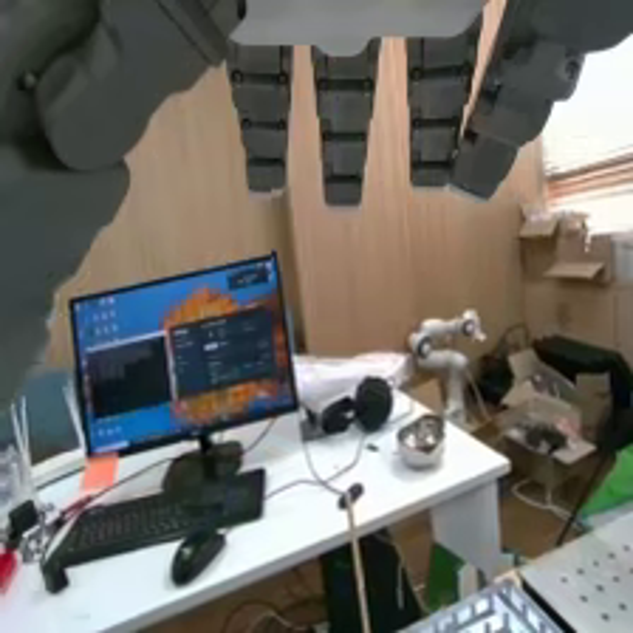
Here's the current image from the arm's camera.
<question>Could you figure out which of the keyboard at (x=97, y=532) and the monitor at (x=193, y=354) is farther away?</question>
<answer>monitor</answer>
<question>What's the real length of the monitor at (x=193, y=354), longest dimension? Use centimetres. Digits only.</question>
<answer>54.7</answer>
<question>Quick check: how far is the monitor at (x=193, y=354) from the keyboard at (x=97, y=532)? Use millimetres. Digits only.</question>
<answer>367</answer>
